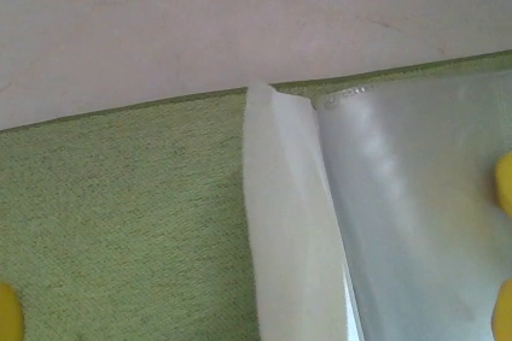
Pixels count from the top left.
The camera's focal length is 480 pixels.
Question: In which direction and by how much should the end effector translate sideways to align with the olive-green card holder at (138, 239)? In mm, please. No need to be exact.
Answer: 25 mm to the left

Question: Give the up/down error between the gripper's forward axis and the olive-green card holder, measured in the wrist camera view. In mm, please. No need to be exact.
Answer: 5 mm up

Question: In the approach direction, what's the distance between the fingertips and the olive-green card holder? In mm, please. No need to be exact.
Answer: 14 mm

